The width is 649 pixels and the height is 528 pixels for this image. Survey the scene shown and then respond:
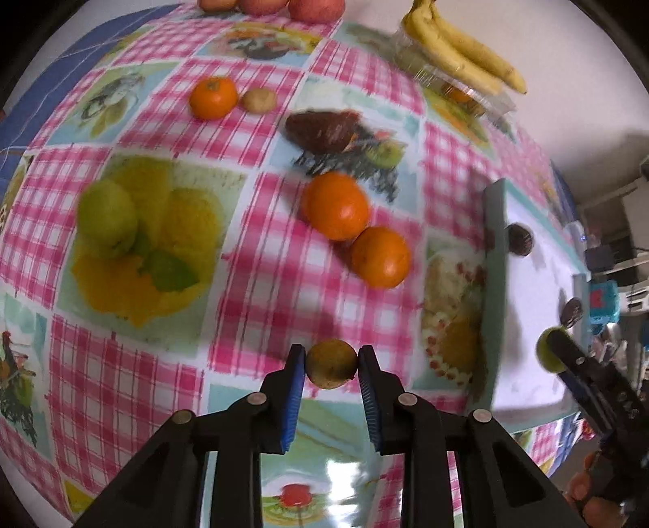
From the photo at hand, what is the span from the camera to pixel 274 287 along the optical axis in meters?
0.137

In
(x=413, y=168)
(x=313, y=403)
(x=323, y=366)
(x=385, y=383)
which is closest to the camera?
(x=385, y=383)

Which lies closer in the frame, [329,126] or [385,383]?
[385,383]

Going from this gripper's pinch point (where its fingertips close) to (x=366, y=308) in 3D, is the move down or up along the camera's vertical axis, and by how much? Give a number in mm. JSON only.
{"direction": "up", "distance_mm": 20}

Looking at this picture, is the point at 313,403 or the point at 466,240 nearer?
the point at 313,403

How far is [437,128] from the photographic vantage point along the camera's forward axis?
20.1 cm

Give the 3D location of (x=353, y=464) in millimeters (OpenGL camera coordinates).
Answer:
(16, -115, -130)

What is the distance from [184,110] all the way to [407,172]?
0.189 meters

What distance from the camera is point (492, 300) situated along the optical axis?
16.8cm

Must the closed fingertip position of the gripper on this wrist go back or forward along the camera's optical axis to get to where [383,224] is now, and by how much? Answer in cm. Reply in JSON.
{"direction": "forward", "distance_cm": 3.5}

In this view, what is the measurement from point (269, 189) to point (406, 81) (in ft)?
0.765

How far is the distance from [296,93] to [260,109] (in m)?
0.047

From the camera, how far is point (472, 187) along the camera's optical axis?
8.04 inches

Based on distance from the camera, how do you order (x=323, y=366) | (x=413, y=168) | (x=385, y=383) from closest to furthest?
(x=385, y=383) → (x=323, y=366) → (x=413, y=168)

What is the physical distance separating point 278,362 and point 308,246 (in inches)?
2.72

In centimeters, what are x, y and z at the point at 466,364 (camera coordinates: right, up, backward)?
(11.0, -6.3, -17.0)

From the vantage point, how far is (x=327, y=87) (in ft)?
0.561

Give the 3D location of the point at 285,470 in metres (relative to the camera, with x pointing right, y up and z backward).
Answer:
(-0.025, -0.110, -0.116)

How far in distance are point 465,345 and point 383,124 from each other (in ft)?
0.651

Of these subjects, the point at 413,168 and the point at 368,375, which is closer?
the point at 368,375

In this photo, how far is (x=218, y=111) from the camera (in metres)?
0.129

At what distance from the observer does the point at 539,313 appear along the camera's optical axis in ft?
0.694

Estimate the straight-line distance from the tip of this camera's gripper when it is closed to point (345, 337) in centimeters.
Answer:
1.8

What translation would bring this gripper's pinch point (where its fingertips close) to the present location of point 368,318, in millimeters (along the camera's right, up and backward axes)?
(25, 14, -20)

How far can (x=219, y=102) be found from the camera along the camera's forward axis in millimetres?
122

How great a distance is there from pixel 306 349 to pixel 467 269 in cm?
14.6

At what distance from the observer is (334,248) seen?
0.151m
